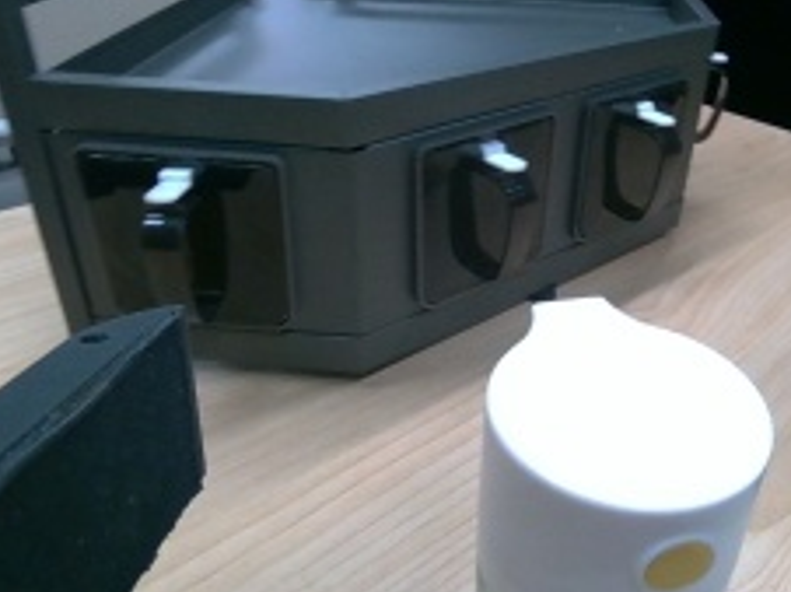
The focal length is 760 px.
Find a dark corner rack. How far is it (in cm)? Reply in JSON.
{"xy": [355, 127], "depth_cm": 33.1}
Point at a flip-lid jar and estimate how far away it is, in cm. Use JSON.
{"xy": [624, 478], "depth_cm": 16.1}
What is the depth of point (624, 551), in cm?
16.1
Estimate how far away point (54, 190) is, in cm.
34.8
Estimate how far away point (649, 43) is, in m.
0.436
